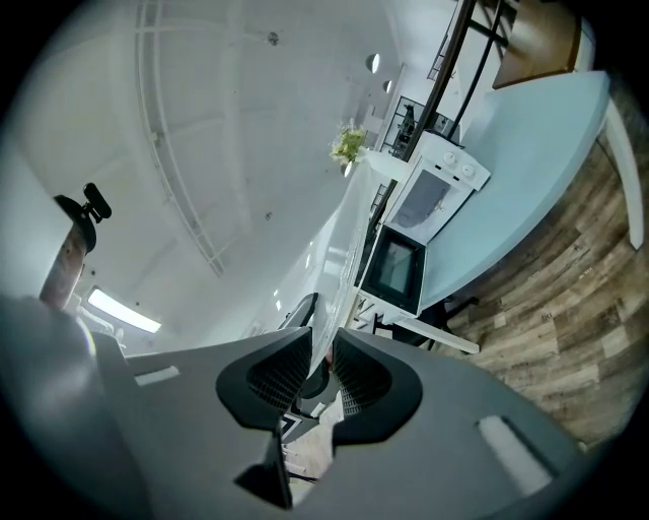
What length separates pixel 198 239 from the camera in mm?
2195

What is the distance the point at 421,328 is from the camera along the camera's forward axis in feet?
2.29

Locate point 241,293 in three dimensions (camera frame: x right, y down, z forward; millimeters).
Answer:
(-1893, 895, 3156)

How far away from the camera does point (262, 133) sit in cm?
244.1

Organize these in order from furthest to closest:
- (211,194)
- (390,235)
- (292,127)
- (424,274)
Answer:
1. (292,127)
2. (211,194)
3. (390,235)
4. (424,274)

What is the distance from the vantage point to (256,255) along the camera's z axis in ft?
11.48

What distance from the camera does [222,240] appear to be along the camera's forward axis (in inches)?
112.52

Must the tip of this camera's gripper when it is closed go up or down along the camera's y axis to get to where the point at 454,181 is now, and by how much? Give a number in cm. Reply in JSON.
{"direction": "up", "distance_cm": 31.4}

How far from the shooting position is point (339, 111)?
12.354ft

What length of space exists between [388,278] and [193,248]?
2.99 m

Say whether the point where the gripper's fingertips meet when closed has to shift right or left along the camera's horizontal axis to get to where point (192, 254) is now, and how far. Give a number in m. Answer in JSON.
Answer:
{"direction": "left", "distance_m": 2.320}

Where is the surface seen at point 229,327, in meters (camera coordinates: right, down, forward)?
(-2.105, 1.628, 2.851)

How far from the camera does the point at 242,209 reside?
9.916ft

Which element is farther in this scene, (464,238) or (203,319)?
(203,319)

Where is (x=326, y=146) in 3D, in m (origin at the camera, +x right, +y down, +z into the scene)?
(0.015, -3.372, 4.274)

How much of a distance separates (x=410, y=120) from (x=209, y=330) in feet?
30.24

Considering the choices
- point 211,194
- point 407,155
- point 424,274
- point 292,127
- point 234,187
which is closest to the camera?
point 424,274

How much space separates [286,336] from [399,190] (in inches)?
27.92

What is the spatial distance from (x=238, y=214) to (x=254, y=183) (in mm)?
751

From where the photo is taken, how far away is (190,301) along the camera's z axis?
241.1cm

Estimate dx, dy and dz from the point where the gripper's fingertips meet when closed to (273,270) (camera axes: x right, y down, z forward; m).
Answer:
(-1.256, 0.363, 3.469)

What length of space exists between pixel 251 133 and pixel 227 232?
2.02 m

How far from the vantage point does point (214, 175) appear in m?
2.09

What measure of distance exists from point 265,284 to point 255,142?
9.968 feet

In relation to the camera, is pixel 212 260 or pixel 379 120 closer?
pixel 212 260

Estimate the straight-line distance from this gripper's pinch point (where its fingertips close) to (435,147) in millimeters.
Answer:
590

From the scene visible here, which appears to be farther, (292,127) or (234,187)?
(292,127)
